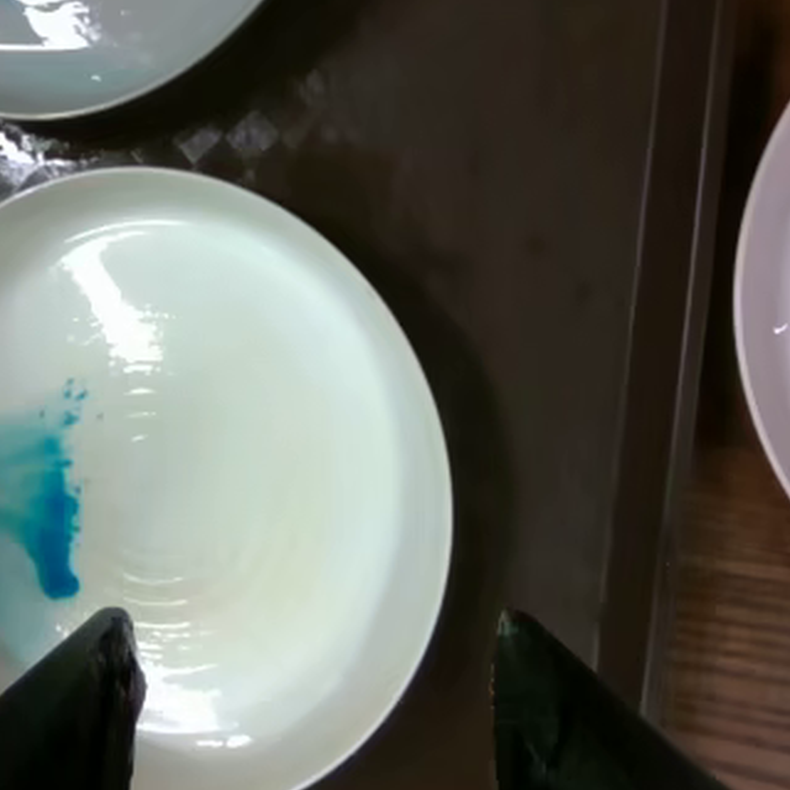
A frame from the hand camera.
> Which way should the camera pan to push the tray located at (569,206) out of the frame as quickly as possible: right or left?
Options: left | right
left
> With sorted(objs, key=lambda o: -o.x), would the tray located at (569,206) appear before or after a detection at the image's centre column?
Options: after | before
before
> Which side of the image centre is crowded by the smeared plate located at (159,467), left or right?
Options: left | right
left
